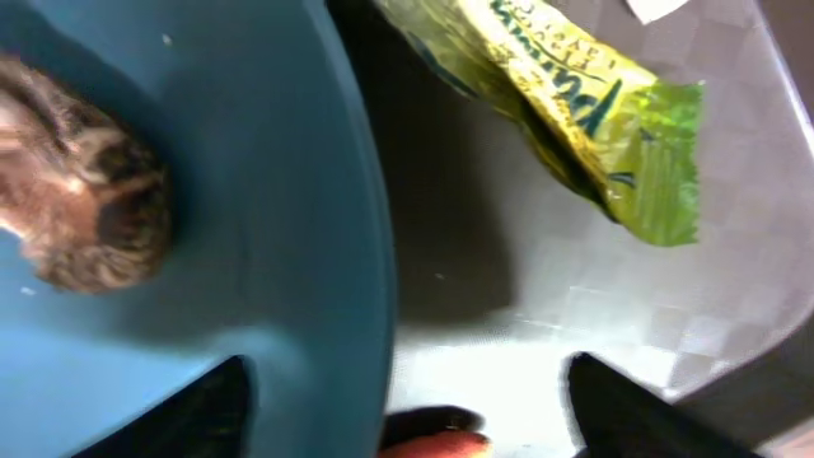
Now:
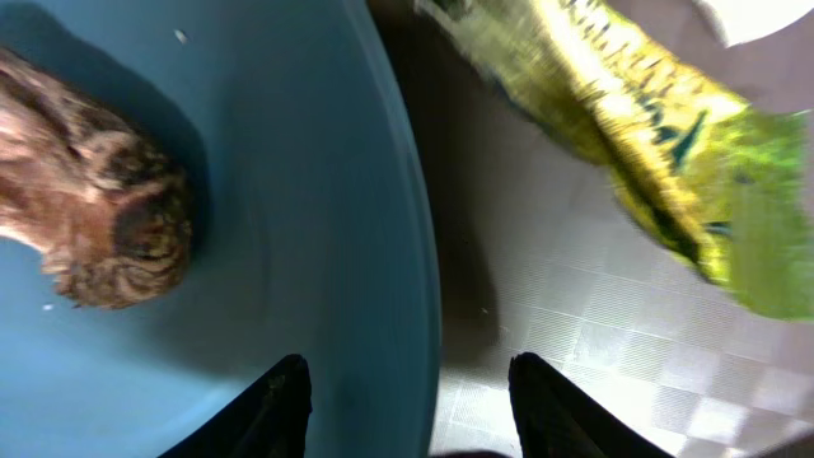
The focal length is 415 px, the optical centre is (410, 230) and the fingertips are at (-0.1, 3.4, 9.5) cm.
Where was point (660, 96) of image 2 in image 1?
[580, 69]
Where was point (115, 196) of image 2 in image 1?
[100, 189]
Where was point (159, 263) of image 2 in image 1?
[139, 253]
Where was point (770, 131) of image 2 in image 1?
[672, 99]
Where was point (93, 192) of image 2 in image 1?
[78, 184]
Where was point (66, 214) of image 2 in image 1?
[49, 203]
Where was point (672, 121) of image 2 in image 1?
[588, 90]
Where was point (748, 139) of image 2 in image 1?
[654, 105]
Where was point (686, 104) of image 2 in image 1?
[602, 77]
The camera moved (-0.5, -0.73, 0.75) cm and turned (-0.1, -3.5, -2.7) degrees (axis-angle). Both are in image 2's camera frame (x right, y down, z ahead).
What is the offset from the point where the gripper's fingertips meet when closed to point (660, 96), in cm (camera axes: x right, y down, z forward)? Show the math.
In image 1: (580, 69)
Lens distortion: small
Without the rotation = (580, 69) rotated by (0.1, 3.5, 2.7) degrees = (618, 73)
Shift in x = 618 - 660 = -42 px
Pixels from centre = 618 - 410 = 208 px
Depth = (focal length * move right - pixels from centre * move ahead) / shift = (415 * (-0.5) - 208 * 0.75) / (-42) = (-207.5 - 156) / (-42) = -363.5 / (-42) = 8.7 cm
Right of the camera = (x - centre x) * depth / focal length = (660 - 410) * 8.7 / 415 = 5.2 cm
Down from the camera = (y - centre y) * depth / focal length = (96 - 230) * 8.7 / 415 = -2.8 cm
From the fingertips = (right, down, depth) - fingertips = (5.2, -2.8, 8.7) - (-0.1, 3.4, 9.5) = (5.3, -6.2, -0.8) cm
Between the fingers? no
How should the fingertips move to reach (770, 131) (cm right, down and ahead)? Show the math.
In image 1: (672, 99)
Lens distortion: small
Without the rotation = (672, 99) rotated by (0.1, 3.5, 2.7) degrees = (715, 106)
Shift in x = 715 - 770 = -55 px
Pixels from centre = 715 - 410 = 305 px
Depth = (focal length * move right - pixels from centre * move ahead) / shift = (415 * (-0.5) - 305 * 0.75) / (-55) = (-207.5 - 228.75) / (-55) = -436.25 / (-55) = 7.9 cm
Right of the camera = (x - centre x) * depth / focal length = (770 - 410) * 7.9 / 415 = 6.9 cm
Down from the camera = (y - centre y) * depth / focal length = (131 - 230) * 7.9 / 415 = -1.9 cm
From the fingertips = (right, down, depth) - fingertips = (6.9, -1.9, 7.9) - (-0.1, 3.4, 9.5) = (7.0, -5.3, -1.6) cm
Between the fingers? no
